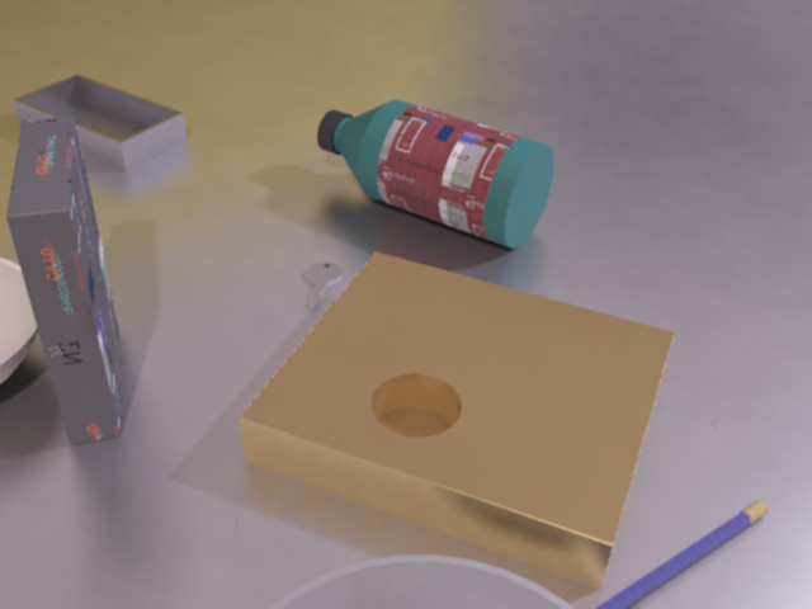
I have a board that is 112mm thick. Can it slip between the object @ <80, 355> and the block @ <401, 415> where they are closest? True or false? False.
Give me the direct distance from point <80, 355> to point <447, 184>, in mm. 254
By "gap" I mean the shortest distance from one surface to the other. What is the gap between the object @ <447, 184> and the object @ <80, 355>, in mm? 185
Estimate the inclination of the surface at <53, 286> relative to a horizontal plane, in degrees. 90
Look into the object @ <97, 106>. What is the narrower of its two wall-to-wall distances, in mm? 56
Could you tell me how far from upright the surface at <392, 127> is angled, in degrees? 57
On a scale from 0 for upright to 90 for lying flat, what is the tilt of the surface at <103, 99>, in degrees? 1
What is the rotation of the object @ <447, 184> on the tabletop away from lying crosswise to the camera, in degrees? 33
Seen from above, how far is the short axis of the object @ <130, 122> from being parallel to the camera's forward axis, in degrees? 33
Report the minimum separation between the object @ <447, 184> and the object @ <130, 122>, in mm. 121
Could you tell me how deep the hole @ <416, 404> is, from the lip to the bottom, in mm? 23
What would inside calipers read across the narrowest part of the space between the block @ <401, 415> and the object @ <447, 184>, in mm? 60
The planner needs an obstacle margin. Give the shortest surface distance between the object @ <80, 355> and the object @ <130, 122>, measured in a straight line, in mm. 184
